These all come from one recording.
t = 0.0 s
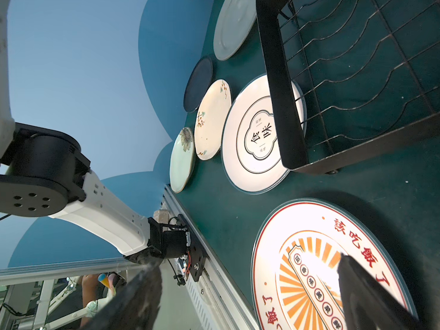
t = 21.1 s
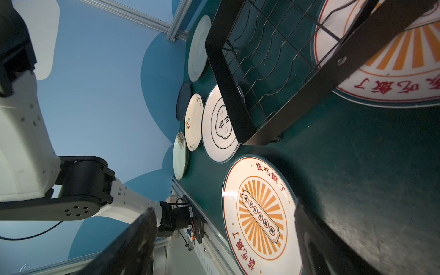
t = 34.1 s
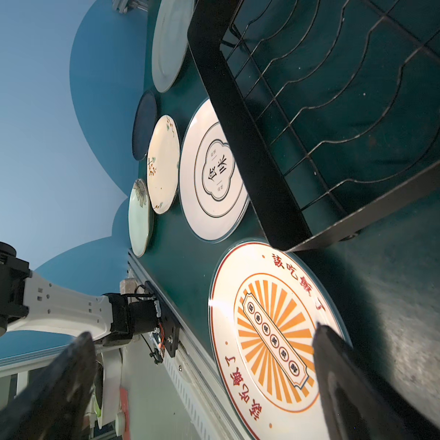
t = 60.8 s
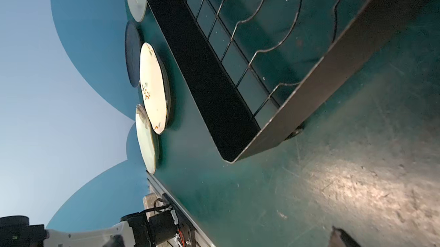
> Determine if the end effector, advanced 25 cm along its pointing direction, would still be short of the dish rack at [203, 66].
no
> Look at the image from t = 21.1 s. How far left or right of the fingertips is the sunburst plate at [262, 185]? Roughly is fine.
8 cm right
